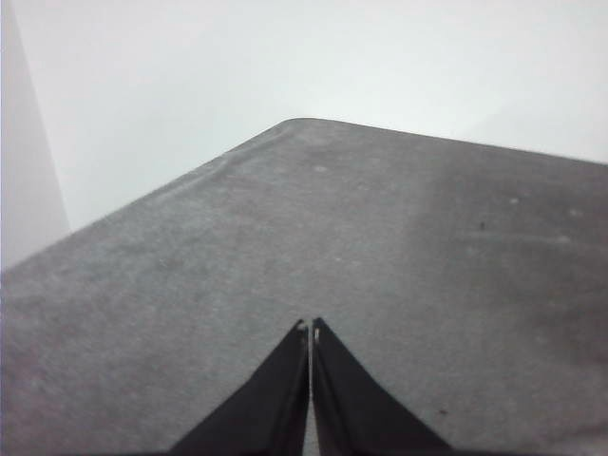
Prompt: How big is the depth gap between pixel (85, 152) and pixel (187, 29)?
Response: 20.6 cm.

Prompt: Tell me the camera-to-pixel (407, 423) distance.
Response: 7.2 cm.

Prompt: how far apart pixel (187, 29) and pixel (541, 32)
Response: 56.6 cm.

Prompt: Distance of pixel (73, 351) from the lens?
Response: 28.3 cm.

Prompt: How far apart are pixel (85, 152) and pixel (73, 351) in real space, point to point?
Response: 81.1 cm.

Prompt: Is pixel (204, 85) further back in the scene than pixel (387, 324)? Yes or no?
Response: Yes.

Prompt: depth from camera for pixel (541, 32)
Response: 60.0 cm.

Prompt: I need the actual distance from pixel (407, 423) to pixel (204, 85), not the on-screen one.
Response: 81.6 cm.

